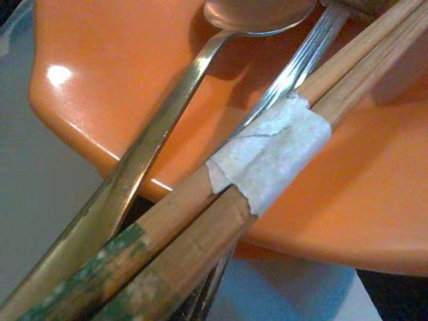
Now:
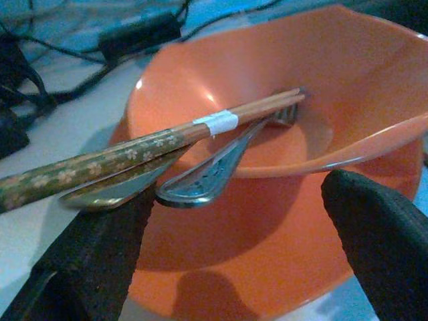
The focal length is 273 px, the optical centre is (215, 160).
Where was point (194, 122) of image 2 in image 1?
moved
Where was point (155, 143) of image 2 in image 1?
moved
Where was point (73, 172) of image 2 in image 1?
moved
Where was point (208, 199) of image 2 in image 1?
moved
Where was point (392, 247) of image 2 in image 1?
on the gripper
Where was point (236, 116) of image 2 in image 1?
moved
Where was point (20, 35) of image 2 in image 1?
out of view
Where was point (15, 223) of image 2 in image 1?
out of view
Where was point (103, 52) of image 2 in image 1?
out of view
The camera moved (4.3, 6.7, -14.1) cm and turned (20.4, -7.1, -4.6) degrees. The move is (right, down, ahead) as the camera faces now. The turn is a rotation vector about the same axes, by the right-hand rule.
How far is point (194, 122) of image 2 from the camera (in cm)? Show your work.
Same point in image 1: it moved, so can't triangulate
Estimated depth ≈ 11.6 cm
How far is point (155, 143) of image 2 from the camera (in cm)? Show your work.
Same point in image 1: it moved, so can't triangulate
Estimated depth ≈ 9.6 cm
